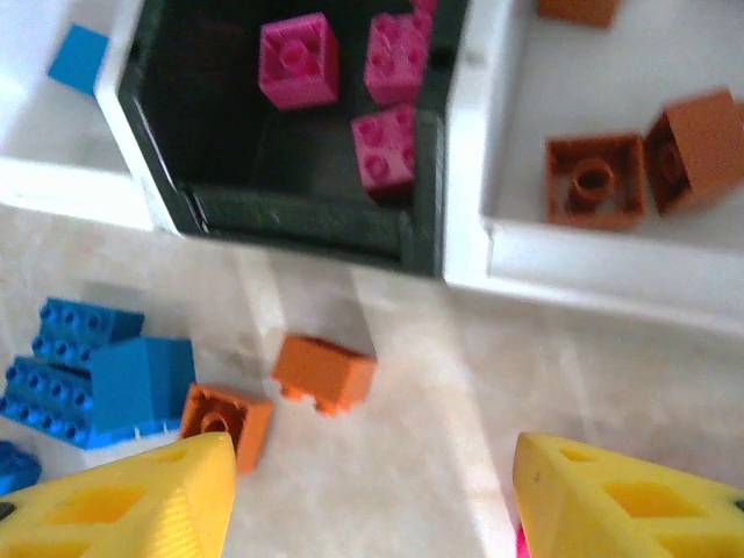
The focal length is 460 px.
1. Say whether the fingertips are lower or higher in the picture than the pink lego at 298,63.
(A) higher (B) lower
B
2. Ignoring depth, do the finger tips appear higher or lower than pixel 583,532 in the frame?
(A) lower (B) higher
B
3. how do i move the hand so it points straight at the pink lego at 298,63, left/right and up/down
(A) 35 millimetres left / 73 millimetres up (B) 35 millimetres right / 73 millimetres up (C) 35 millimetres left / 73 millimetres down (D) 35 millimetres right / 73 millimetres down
A
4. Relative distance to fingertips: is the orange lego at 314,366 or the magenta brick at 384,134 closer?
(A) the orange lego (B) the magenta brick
A
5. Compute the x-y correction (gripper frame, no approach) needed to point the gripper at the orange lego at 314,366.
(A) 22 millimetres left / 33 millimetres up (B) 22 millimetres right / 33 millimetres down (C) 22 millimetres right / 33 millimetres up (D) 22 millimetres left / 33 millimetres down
D
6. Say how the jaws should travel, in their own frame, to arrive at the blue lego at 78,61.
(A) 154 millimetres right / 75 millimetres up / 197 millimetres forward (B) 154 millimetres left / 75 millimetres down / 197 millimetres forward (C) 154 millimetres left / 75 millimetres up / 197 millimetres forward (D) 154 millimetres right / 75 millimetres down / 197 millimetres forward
C
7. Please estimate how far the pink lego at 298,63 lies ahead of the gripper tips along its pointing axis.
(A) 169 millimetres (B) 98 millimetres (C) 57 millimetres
A
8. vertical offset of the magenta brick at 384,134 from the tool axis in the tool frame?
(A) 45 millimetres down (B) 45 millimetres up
B
